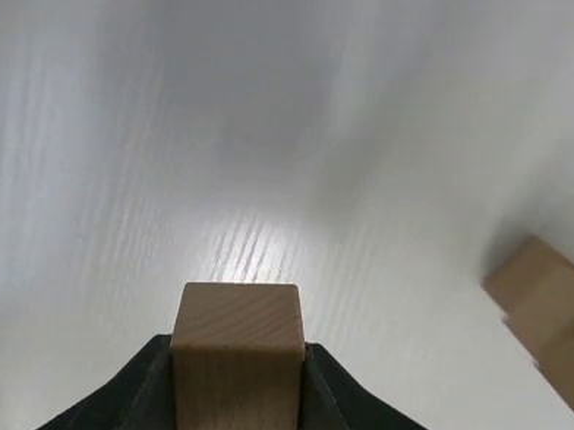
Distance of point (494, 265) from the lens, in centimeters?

24.5 cm.

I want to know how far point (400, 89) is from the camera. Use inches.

8.8 in.

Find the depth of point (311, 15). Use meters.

0.216 m.

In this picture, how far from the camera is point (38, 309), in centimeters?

24.0 cm.

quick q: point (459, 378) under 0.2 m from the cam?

No.

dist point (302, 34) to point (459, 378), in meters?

0.162 m.

